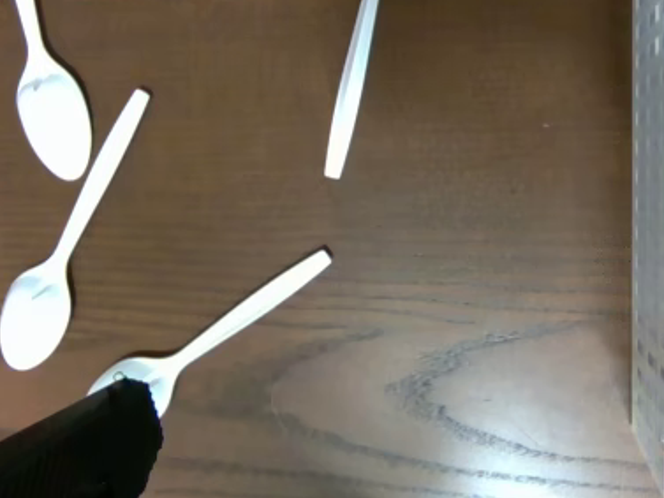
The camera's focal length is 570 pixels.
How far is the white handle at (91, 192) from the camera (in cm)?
31.0
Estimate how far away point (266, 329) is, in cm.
30.0
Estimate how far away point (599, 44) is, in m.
0.280
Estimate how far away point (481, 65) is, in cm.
28.5
